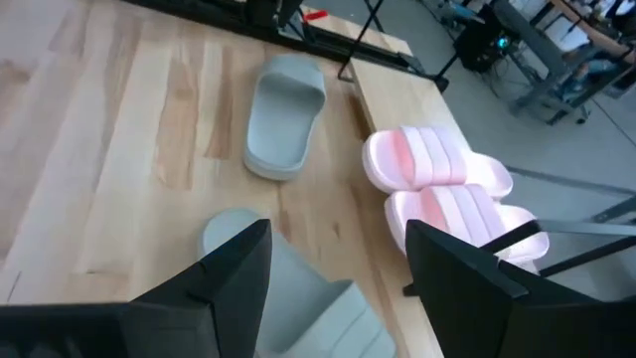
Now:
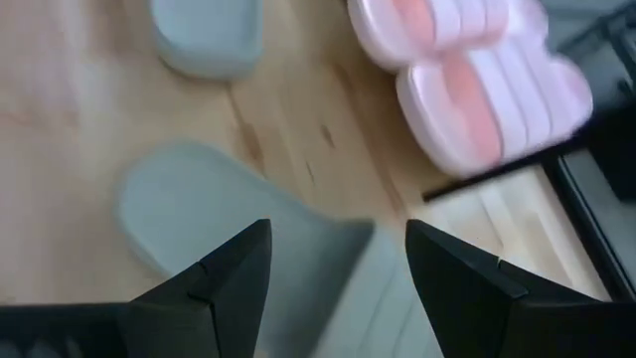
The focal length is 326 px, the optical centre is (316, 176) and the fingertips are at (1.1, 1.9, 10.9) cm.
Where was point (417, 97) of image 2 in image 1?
[396, 212]
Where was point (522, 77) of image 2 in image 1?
[472, 210]
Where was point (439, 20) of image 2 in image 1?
[419, 167]
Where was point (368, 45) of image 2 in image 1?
[371, 174]
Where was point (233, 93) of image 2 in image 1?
[280, 190]
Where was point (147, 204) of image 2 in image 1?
[218, 237]
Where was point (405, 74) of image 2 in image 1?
[391, 196]
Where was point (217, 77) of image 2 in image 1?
[273, 178]
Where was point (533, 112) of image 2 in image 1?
[478, 235]
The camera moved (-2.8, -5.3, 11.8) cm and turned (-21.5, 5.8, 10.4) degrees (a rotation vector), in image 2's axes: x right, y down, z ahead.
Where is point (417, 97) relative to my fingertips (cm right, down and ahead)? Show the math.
In image 1: (396, 212)
Lens distortion: small
With the camera's turn undone = (396, 212) rotated by (21.5, -5.8, -10.4) degrees = (358, 76)
Shift in x = 358 - 417 = -59 px
Pixels from centre = 358 - 316 = 42 px
Depth = (focal length · move right - pixels from centre · move ahead) / shift = (326 · (-2.8) - 42 · 11.8) / (-59) = (-912.8 - 495.6) / (-59) = -1408.4 / (-59) = 23.9 cm
Right of the camera = (x - centre x) · depth / focal length = (417 - 316) · 23.9 / 326 = 7.4 cm
Down from the camera = (y - centre y) · depth / focal length = (97 - 176) · 23.9 / 326 = -5.8 cm
From the fingertips = (right, down, depth) - fingertips = (7.4, -5.8, 23.9) - (1.1, 1.9, 10.9) = (6.3, -7.7, 13.0) cm
Is that point where the fingertips would close? no
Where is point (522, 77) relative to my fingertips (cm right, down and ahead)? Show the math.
In image 1: (472, 210)
Lens distortion: small
With the camera's turn undone = (472, 210) rotated by (21.5, -5.8, -10.4) degrees = (432, 61)
Shift in x = 432 - 522 = -90 px
Pixels from centre = 432 - 316 = 116 px
Depth = (focal length · move right - pixels from centre · move ahead) / shift = (326 · (-2.8) - 116 · 11.8) / (-90) = (-912.8 - 1368.8) / (-90) = -2281.6 / (-90) = 25.4 cm
Right of the camera ≈ 16.3 cm
Down from the camera ≈ -7.8 cm
From the fingertips = (right, down, depth) - fingertips = (16.3, -7.8, 25.4) - (1.1, 1.9, 10.9) = (15.2, -9.7, 14.5) cm
Is that point where the fingertips would close? no
